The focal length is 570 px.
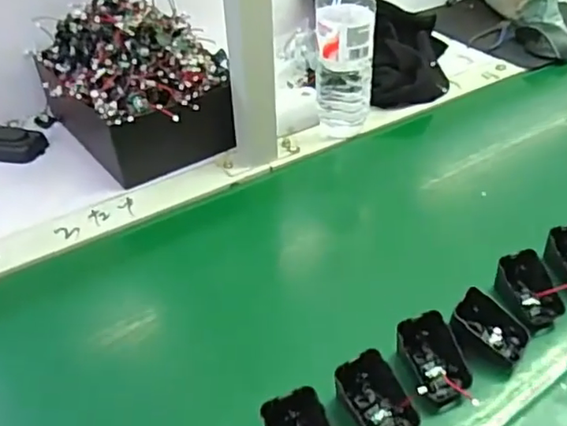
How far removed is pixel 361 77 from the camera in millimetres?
720

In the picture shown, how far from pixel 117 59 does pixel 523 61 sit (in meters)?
0.616

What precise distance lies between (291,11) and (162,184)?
0.439 metres

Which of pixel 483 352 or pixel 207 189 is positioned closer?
pixel 483 352

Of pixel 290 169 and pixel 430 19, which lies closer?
pixel 290 169

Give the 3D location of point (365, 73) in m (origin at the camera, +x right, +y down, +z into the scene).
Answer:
(0.104, -0.175, 0.714)

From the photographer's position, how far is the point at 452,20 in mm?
1114

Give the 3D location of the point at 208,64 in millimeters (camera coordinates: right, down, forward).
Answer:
(-88, -178, 701)

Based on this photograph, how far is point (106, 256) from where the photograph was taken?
65.6 cm

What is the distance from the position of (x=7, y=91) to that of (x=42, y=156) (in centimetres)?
10.1

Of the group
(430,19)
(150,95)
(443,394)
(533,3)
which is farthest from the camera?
(533,3)

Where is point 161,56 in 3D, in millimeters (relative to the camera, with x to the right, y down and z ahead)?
(-138, -179, 678)

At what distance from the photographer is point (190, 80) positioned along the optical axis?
664 millimetres

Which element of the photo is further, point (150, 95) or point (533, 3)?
point (533, 3)

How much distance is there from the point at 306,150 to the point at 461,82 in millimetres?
311

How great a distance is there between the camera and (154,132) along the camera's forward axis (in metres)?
0.642

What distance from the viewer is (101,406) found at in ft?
2.601

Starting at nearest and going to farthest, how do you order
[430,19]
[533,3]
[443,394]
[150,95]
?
[443,394], [150,95], [430,19], [533,3]

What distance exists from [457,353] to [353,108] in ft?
1.252

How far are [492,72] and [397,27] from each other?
168 mm

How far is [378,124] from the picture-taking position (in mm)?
792

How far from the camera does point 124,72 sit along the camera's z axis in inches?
25.99

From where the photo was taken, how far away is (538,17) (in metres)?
1.029
